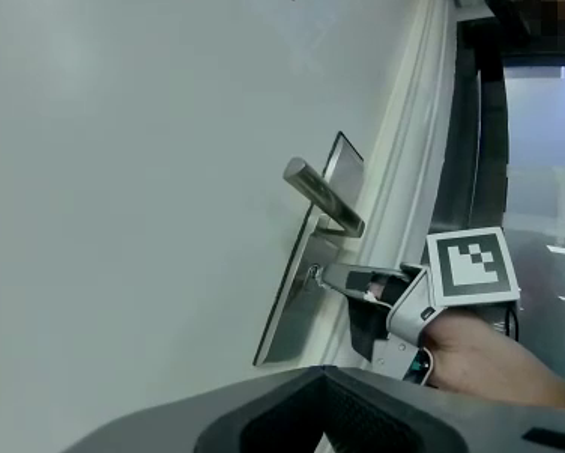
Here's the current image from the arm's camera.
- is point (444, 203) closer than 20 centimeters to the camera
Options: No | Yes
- No
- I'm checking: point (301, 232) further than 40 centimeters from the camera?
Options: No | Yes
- No
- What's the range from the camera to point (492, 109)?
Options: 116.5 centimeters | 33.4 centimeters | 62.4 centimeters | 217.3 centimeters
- 62.4 centimeters
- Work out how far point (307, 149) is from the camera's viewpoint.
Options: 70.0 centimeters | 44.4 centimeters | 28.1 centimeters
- 28.1 centimeters
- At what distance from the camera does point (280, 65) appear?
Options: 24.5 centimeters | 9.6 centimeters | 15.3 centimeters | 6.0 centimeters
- 24.5 centimeters
